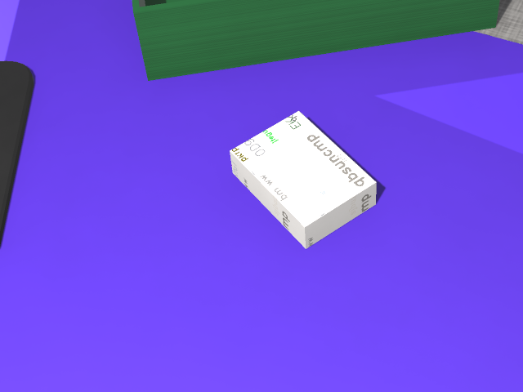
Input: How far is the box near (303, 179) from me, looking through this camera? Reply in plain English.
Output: The box near (303, 179) is at a depth of 73.2 cm.
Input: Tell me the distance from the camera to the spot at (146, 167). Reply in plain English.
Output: The estimated depth of the spot at (146, 167) from the camera is 78.6 cm.
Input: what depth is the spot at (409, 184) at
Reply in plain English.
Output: The spot at (409, 184) has a depth from the camera of 75.7 cm.
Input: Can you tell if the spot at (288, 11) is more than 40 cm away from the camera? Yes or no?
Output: yes
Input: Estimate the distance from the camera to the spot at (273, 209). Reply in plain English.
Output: The spot at (273, 209) has a depth from the camera of 74.0 cm.
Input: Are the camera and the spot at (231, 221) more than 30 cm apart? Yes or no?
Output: yes
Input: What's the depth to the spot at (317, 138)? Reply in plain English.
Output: The depth at the spot at (317, 138) is 75.6 cm.
